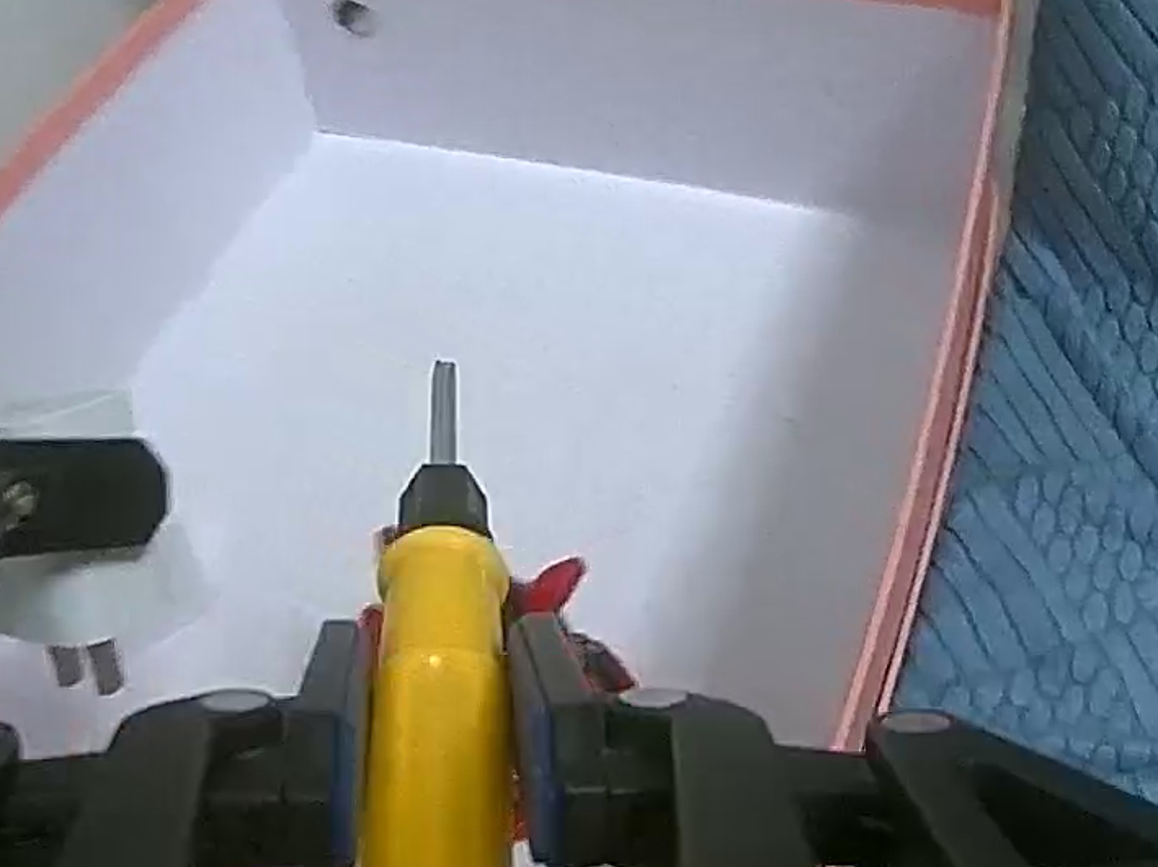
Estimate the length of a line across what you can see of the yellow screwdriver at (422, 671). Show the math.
Real span: about 1.4 cm
Endpoints: (373, 671), (507, 671)
Span in pixels = 507 - 373 = 134 px
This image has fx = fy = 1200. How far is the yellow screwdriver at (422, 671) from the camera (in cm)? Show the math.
Depth = focal length * real span / span in pixels = 1200 * 1.4 / 134 = 12.5 cm
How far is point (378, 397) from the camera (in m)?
0.477
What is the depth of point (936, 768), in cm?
7.8
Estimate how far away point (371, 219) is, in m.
0.520
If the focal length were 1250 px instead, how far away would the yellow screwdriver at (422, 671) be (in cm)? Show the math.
Depth = focal length * real span / span in pixels = 1250 * 1.4 / 134 = 13.1 cm
